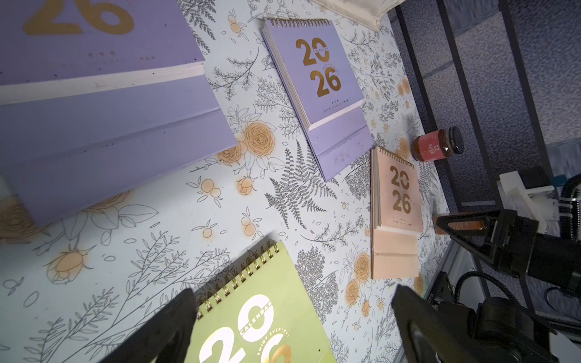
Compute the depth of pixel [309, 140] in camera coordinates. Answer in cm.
Looks like 28.8 cm.
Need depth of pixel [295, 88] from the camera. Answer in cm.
That's 27.4 cm.
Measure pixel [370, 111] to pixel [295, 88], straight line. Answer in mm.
Best guess: 201 mm.
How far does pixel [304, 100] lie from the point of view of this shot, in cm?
It's 28.0 cm away.
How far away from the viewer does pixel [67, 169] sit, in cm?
Approximately 14.5 cm.
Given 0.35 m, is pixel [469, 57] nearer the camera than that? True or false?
False.
